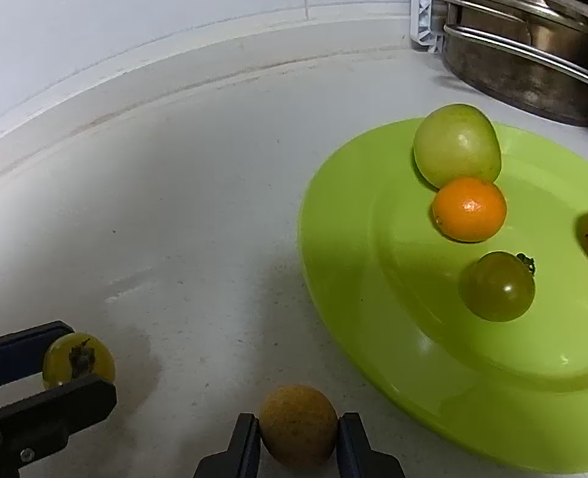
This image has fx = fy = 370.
(1) How far does the point at x=226, y=213 lie from the point of view of this shot?
Solution: 21.0 cm
(2) In this picture, how far from the camera is the point at x=514, y=326?
Solution: 13.6 cm
(3) How far does the point at x=514, y=326 sit from the point at x=135, y=391?
Solution: 16.4 cm
(4) Pick the farther one: the point at x=46, y=368 or the point at x=198, y=144.
Solution: the point at x=198, y=144
(5) Tell me the distance between the camera and the point at x=135, y=391.
Solution: 13.8 cm
(6) Estimate how far the point at x=46, y=368 lies from the point at x=560, y=94 in the physical scene.
Solution: 40.4 cm
(7) distance camera the point at x=560, y=94
Solution: 25.8 cm
